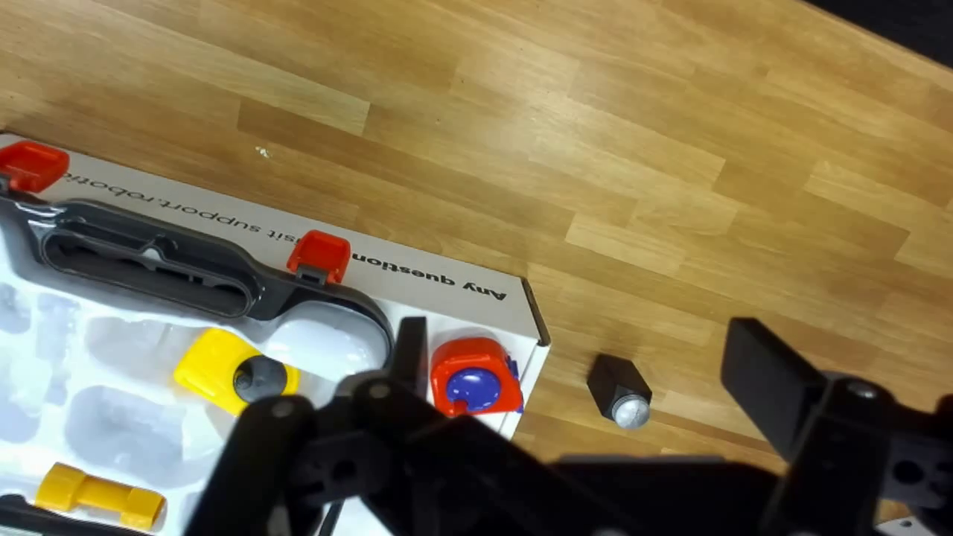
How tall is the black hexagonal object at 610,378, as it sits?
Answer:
5.9 centimeters
